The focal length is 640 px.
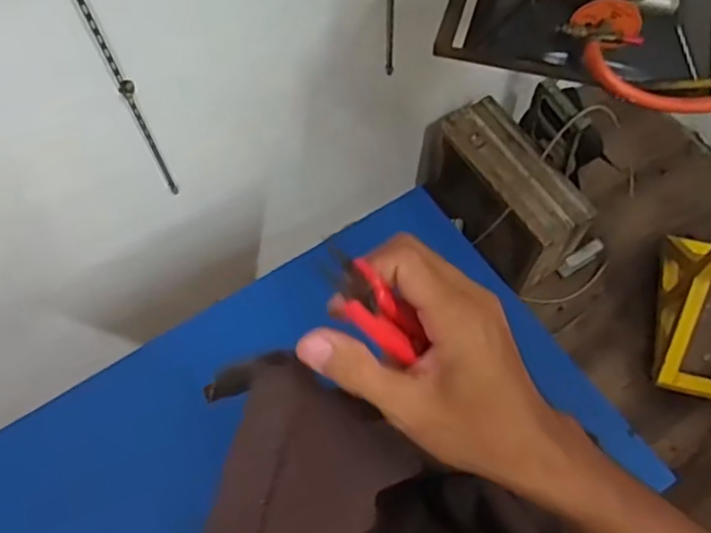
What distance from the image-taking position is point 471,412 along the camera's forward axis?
0.291 m

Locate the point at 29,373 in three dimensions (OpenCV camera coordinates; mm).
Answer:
(-695, 227, 1353)

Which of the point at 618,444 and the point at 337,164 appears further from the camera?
the point at 337,164

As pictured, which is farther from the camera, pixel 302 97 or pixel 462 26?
pixel 302 97

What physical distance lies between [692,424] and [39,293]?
149.8cm

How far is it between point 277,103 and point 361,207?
454 mm

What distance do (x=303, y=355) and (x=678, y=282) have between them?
4.784 feet

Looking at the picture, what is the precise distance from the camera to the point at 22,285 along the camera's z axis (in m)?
1.213

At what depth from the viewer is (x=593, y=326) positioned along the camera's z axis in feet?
5.362

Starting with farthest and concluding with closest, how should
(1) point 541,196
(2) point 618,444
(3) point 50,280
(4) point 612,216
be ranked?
1. (4) point 612,216
2. (1) point 541,196
3. (3) point 50,280
4. (2) point 618,444

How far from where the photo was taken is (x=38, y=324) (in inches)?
51.39

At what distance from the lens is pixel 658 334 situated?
1.517 m

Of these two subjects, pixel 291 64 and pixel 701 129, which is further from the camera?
pixel 701 129

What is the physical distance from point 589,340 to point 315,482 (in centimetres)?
148.0

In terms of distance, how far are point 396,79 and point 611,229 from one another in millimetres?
664

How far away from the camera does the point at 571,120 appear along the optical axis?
129.9 cm

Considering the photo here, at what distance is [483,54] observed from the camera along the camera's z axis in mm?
860

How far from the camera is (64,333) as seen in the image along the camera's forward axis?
1366 millimetres

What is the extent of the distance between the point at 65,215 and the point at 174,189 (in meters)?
0.198

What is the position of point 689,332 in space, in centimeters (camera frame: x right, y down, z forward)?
(75.9, 14.9, 144.8)

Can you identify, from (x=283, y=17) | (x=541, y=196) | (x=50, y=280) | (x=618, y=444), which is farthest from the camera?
(x=541, y=196)

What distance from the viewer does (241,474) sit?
0.872 feet

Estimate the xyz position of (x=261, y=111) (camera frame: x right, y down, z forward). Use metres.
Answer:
(-0.188, -0.310, 1.273)
